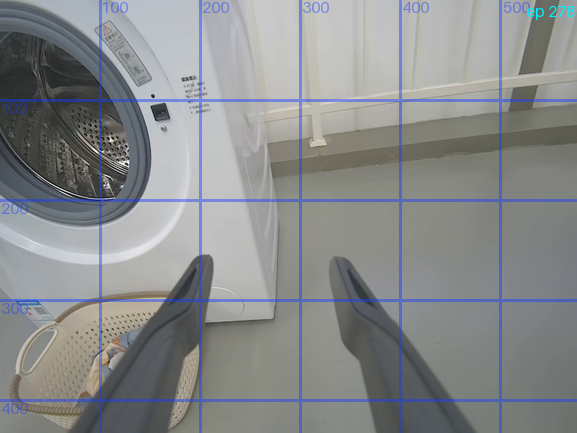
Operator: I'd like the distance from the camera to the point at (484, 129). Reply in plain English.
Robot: Maybe 1.172 m.
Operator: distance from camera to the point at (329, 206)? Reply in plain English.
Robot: Roughly 0.988 m.
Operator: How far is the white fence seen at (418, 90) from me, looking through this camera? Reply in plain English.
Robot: Close to 1.160 m.
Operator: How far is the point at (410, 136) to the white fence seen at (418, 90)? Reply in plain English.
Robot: Looks like 0.169 m.
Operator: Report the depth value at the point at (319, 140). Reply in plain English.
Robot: Depth: 1.240 m.
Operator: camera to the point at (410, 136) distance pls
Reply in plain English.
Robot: The camera is 1.216 m from the point at (410, 136).
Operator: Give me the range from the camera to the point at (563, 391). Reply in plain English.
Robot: The depth is 0.460 m.
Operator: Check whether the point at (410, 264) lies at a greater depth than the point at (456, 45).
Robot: no
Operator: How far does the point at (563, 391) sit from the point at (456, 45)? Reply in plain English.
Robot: Around 1.100 m, point to point.
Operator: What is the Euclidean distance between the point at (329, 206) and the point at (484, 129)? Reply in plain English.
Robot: That's roughly 0.690 m.
